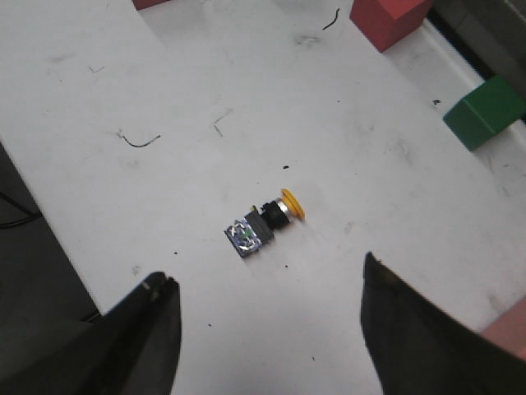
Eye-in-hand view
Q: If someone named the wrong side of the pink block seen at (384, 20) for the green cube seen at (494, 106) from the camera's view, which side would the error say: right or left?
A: left
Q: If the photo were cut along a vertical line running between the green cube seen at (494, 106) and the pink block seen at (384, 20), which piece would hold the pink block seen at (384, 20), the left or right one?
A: left
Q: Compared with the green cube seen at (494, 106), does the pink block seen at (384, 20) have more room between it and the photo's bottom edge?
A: yes
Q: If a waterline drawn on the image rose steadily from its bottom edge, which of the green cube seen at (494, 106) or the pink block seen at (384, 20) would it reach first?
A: the green cube
